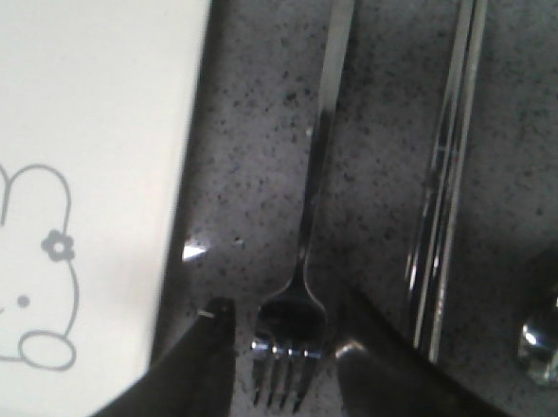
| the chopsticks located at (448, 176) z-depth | 169 mm |
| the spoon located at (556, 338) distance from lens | 172 mm |
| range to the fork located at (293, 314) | 167 mm |
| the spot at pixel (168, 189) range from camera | 165 mm |
